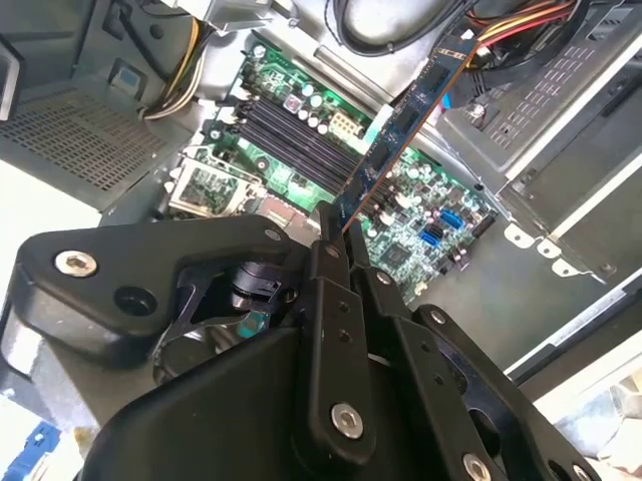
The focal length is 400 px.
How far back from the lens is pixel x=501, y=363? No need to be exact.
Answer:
0.27 metres
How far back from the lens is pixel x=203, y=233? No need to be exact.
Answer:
0.10 metres
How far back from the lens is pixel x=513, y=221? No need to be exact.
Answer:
0.19 metres
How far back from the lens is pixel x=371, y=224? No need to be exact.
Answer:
0.35 metres
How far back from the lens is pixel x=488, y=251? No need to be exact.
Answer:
0.33 metres
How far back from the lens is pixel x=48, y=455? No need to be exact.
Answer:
0.34 metres
